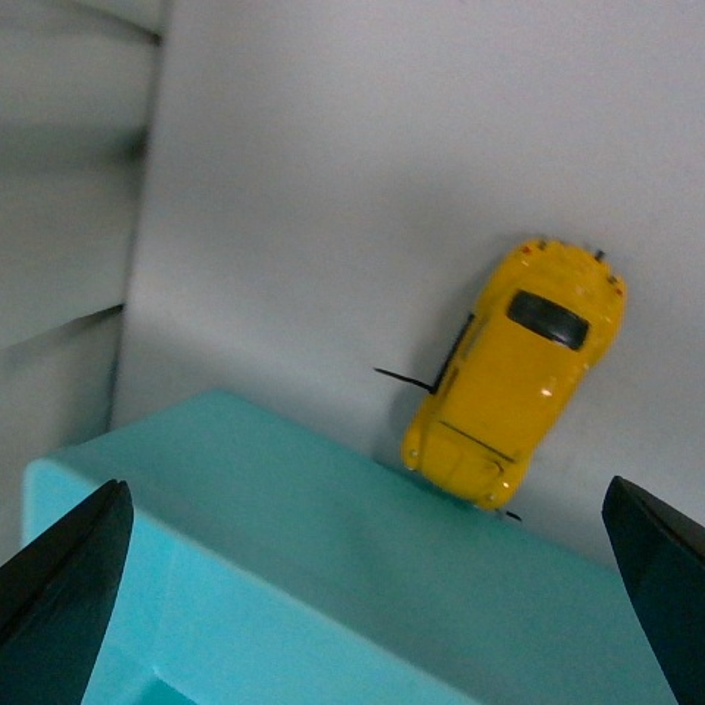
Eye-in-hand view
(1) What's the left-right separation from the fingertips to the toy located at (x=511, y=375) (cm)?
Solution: Right by 5.8 cm.
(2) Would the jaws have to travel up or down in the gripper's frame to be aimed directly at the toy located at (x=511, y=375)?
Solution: Down.
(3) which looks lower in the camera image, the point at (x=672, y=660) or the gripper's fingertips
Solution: The point at (x=672, y=660).
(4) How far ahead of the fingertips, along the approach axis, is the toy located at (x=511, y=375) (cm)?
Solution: 8.4 cm.
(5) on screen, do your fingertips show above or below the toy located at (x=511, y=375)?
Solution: Below.
